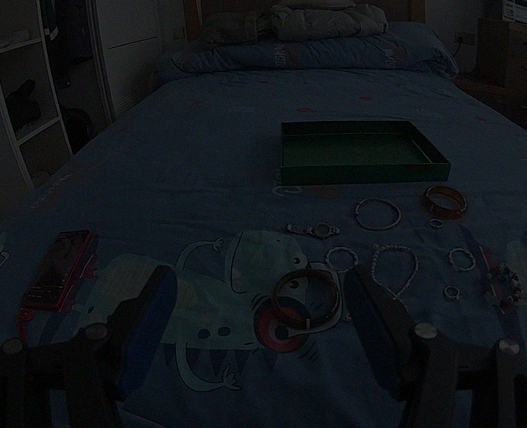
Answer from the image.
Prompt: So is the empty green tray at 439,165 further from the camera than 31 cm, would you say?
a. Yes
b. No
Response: a. Yes

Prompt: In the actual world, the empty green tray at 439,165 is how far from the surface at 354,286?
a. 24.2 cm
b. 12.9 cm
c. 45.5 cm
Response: c. 45.5 cm

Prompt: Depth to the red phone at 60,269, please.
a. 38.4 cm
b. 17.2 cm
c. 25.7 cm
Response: a. 38.4 cm

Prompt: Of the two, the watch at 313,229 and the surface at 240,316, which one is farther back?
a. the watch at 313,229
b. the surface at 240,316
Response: a. the watch at 313,229

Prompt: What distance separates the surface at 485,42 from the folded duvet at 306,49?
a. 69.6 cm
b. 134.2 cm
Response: b. 134.2 cm

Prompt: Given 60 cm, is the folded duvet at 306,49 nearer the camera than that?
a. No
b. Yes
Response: a. No

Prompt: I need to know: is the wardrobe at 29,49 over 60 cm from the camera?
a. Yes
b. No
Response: a. Yes

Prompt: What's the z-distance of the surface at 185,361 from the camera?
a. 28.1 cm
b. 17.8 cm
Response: a. 28.1 cm

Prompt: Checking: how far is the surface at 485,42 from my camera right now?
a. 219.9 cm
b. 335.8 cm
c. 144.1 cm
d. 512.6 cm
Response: c. 144.1 cm

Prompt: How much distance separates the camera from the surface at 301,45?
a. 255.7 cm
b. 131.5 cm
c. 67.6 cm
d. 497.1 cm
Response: b. 131.5 cm

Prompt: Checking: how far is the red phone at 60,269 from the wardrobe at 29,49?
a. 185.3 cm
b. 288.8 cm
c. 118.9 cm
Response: c. 118.9 cm

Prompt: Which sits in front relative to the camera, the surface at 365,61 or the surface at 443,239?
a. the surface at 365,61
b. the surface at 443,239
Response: b. the surface at 443,239

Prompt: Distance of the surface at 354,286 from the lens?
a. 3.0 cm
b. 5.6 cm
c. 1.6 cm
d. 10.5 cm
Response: d. 10.5 cm

